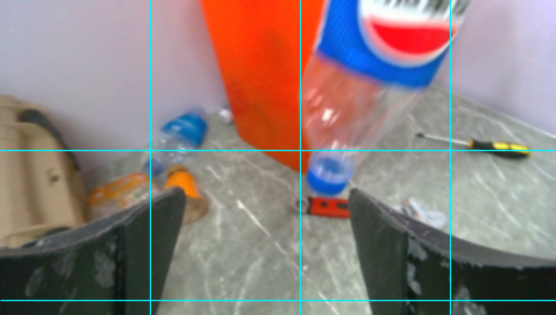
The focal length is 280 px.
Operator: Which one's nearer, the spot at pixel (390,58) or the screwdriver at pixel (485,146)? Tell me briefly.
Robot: The spot at pixel (390,58).
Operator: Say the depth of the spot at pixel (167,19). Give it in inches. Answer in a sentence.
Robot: The depth is 21.6 inches.
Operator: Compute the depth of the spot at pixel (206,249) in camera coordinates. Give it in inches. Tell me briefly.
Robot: Close to 18.3 inches.
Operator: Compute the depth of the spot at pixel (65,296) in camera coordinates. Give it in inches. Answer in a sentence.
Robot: I'd say 2.6 inches.
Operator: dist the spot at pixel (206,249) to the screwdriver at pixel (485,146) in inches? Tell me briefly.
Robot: Best guess: 22.5 inches.
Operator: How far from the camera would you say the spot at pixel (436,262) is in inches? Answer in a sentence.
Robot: I'd estimate 2.6 inches.
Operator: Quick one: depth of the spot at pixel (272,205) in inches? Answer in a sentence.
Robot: It's about 20.4 inches away.
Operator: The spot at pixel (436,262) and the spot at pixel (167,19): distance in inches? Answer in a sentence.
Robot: That's roughly 24.4 inches.
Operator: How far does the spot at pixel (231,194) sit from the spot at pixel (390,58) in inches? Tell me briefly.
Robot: roughly 17.9 inches
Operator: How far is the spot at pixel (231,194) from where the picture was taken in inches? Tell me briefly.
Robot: 21.3 inches.
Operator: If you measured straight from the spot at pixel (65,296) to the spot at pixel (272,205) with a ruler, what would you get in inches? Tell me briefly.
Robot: Around 18.0 inches.
